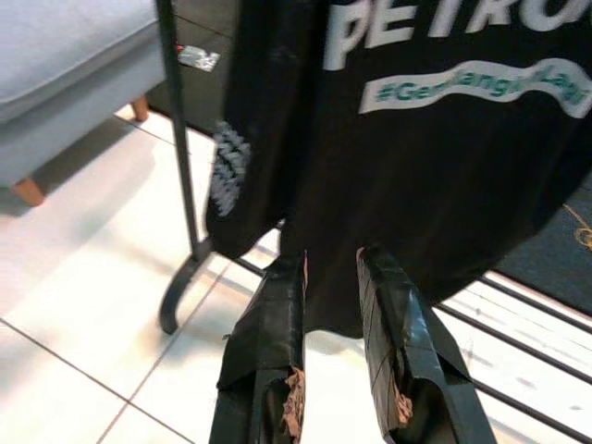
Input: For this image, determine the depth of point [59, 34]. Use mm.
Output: 641 mm
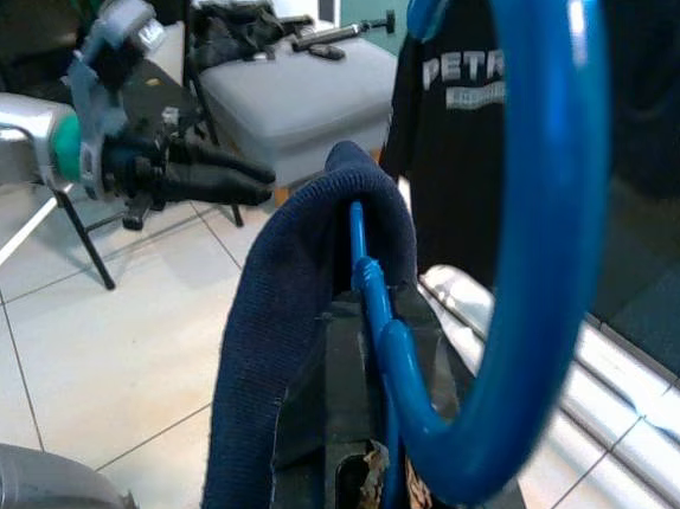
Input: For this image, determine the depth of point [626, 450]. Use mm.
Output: 916 mm
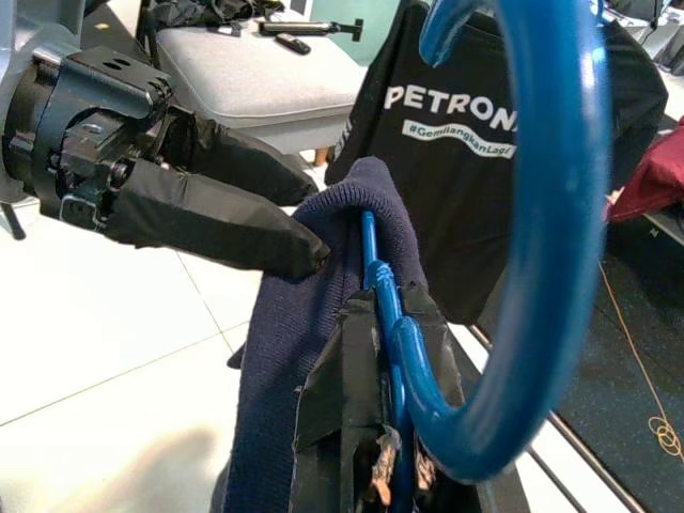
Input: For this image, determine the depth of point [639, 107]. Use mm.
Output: 532 mm
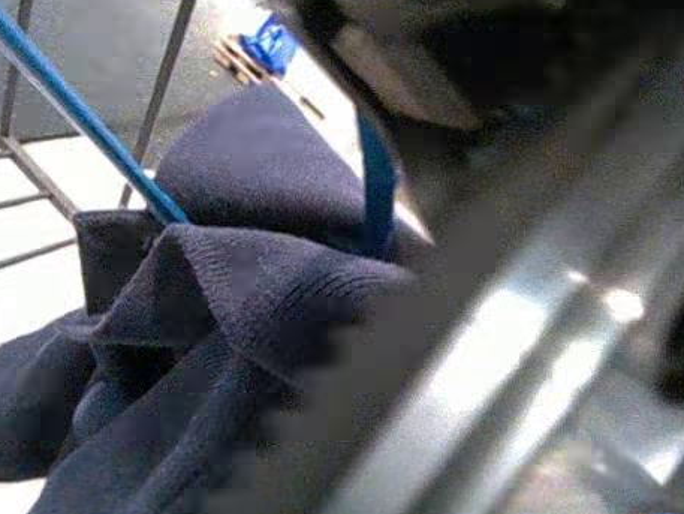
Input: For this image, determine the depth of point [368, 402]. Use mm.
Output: 69 mm
